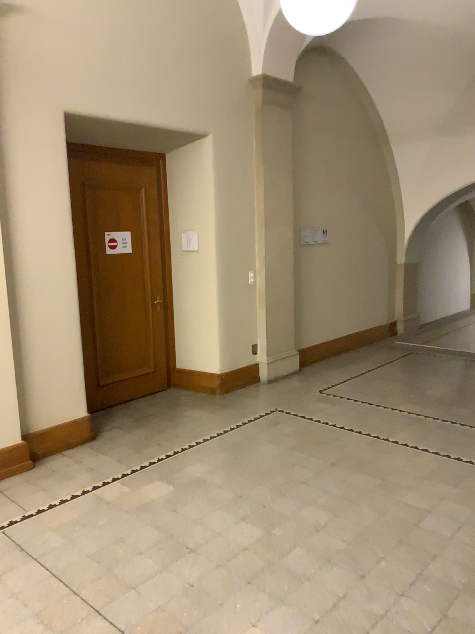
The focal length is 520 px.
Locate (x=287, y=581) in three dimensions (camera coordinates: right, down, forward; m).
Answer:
(0.25, 1.33, 2.56)

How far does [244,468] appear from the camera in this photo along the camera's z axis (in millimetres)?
3795

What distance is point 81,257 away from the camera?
4.85 m

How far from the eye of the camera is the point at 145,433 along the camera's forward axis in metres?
4.52

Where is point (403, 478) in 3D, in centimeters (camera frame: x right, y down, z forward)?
(113, 114, 356)

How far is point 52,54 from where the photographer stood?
391 cm

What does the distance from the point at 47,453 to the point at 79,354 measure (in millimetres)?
818

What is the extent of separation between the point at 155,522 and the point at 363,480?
141 cm

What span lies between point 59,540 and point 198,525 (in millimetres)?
783

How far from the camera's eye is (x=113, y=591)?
2516mm

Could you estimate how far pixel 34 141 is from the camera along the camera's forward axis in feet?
12.7

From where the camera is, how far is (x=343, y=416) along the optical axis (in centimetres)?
478

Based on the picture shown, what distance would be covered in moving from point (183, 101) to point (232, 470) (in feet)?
10.8

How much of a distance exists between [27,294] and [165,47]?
8.42 ft

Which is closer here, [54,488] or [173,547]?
[173,547]

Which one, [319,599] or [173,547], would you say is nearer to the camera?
[319,599]

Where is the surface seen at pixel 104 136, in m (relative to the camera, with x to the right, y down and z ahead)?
(-1.18, -1.55, 4.67)

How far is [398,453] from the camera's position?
3.95 meters

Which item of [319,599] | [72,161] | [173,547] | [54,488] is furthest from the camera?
[72,161]

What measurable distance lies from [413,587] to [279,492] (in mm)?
1083

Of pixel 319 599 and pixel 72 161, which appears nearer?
pixel 319 599

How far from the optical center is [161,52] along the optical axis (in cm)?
468

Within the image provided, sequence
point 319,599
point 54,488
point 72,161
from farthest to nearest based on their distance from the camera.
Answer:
point 72,161 → point 54,488 → point 319,599
